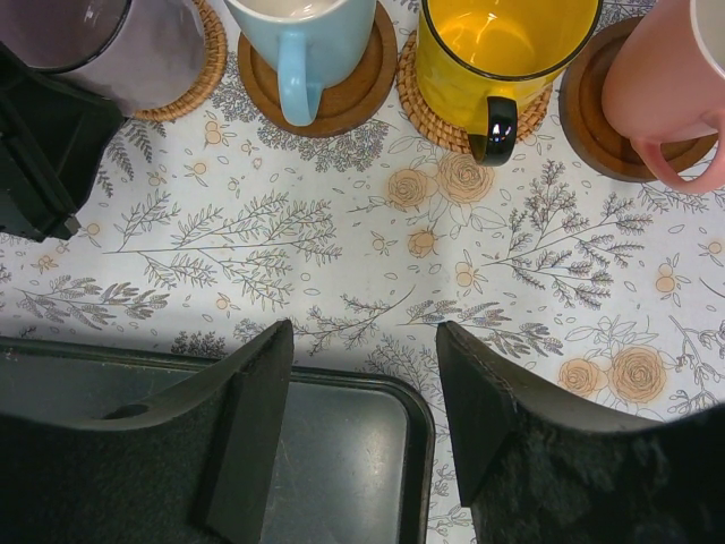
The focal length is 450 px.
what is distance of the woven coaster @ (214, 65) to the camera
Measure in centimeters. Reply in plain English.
From the lens, the woven coaster @ (214, 65) is about 30.5 centimeters away.

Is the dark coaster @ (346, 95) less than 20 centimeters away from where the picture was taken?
No

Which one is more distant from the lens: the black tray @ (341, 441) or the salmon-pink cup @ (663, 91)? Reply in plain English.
Checking the black tray @ (341, 441) against the salmon-pink cup @ (663, 91), the farther from the camera turns out to be the black tray.

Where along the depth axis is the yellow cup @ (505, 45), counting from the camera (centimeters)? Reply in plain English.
The picture puts the yellow cup @ (505, 45) at a depth of 29.1 centimeters.

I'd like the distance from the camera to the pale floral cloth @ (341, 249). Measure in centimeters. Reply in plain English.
From the viewpoint of this photo, the pale floral cloth @ (341, 249) is 30.9 centimeters away.

